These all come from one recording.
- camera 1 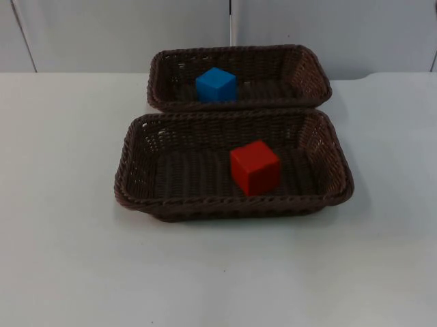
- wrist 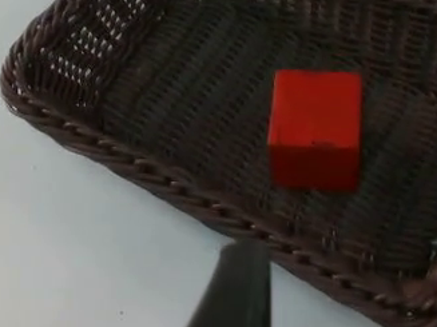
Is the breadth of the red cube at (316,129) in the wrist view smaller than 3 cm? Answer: Nope
